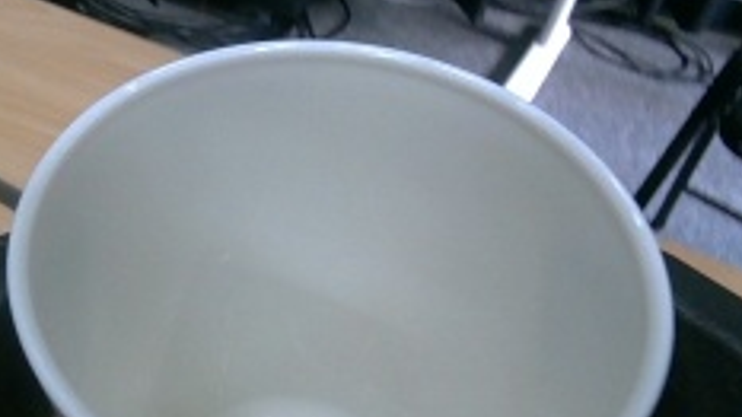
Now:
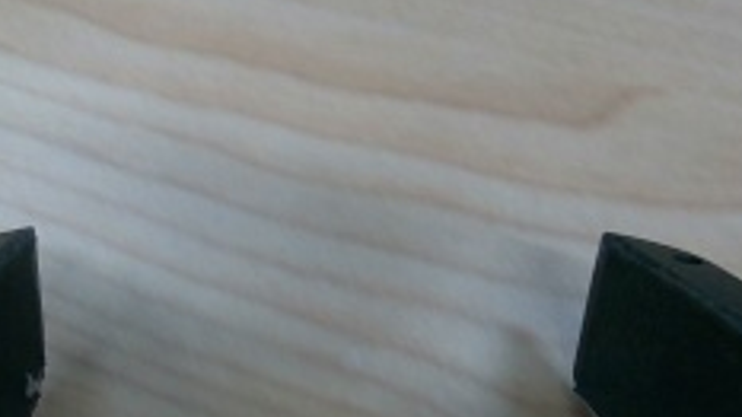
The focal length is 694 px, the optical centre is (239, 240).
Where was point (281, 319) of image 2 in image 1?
out of view
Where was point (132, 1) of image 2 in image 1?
out of view
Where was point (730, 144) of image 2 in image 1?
out of view
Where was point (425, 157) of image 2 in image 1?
out of view
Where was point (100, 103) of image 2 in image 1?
out of view
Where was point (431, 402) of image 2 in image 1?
out of view
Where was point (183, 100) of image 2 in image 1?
out of view
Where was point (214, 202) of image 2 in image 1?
out of view
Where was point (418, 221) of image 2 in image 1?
out of view
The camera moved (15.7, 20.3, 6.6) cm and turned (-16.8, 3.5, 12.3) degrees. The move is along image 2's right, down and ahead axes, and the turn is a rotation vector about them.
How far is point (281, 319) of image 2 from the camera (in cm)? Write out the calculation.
Match in image 1: out of view, so can't triangulate
Depth by eye ≈ 10.9 cm
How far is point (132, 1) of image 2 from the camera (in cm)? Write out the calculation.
Match in image 1: out of view, so can't triangulate
Depth by eye ≈ 14.1 cm
